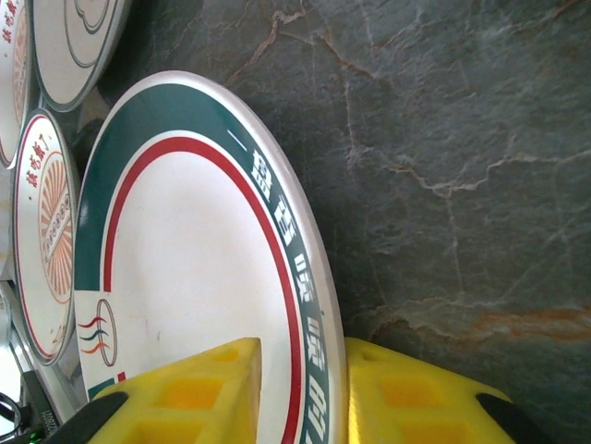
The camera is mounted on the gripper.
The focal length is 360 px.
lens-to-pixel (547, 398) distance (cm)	6.6
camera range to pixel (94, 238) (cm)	18.8
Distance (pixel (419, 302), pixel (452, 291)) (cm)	0.8
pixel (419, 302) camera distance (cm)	8.2
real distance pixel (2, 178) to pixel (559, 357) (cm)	61.4
